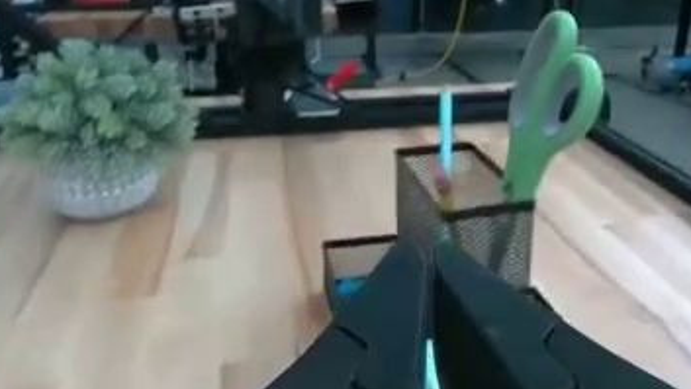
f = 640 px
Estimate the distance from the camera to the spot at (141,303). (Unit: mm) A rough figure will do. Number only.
433
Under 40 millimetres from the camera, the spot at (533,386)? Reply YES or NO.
NO
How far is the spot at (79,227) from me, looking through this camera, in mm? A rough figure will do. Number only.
536
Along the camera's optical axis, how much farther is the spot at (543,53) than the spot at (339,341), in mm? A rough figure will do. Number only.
235
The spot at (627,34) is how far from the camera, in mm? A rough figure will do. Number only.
4527
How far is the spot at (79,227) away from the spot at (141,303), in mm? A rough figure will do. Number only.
140
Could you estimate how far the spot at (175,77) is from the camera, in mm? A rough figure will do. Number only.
524
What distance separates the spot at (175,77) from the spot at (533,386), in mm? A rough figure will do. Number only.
501
